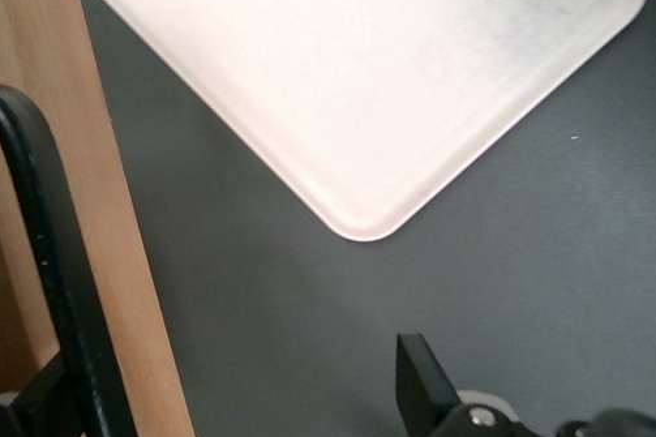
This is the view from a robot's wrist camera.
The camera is 37.6 cm above the work surface.
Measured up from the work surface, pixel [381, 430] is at 0.0 cm.
